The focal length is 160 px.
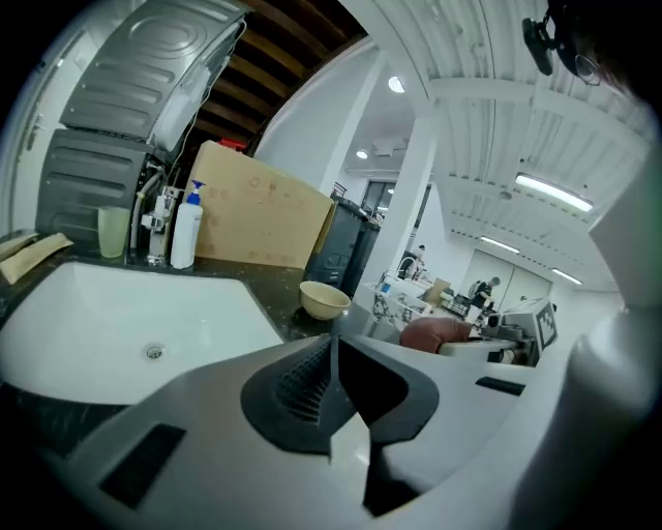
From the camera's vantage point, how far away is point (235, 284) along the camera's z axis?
0.35 meters

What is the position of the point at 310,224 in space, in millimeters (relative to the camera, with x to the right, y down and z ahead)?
(-88, -164, 652)

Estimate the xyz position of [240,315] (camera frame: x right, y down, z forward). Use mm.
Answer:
(-170, 99, 260)

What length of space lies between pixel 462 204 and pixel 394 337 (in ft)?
14.27

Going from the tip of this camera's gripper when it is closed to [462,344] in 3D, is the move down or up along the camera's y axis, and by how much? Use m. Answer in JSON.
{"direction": "down", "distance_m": 0.039}

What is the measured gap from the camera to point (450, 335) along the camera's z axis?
152 mm

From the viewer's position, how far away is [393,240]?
139.9 cm

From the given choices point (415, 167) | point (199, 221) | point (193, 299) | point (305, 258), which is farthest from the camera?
point (415, 167)

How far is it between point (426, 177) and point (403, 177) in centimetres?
24.6

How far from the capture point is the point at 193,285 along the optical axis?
269 millimetres

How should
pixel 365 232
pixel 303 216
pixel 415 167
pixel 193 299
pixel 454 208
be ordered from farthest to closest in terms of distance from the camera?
pixel 454 208, pixel 365 232, pixel 415 167, pixel 303 216, pixel 193 299

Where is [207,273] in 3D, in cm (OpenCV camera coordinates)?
(-30.7, 2.8, 32.8)

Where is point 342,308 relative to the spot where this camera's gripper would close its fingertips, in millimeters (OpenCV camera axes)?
(15, 43, 206)

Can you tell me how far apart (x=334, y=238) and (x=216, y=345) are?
3.617 ft

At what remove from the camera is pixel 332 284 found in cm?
140.7

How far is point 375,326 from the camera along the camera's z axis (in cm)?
38.4

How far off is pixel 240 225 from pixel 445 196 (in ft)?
13.67

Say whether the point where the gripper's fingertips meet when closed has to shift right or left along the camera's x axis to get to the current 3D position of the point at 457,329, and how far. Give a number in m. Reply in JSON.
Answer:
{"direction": "right", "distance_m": 0.149}

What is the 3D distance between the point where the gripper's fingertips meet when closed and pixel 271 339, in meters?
0.18

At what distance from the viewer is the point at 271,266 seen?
0.56 m

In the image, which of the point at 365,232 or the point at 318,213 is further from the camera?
the point at 365,232

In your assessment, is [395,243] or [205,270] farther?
[395,243]

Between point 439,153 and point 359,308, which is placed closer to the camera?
point 359,308

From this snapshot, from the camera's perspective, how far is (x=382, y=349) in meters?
0.09

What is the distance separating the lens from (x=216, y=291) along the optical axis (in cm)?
29.3

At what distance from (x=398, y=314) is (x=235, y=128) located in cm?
258.3

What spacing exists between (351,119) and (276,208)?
0.82 m
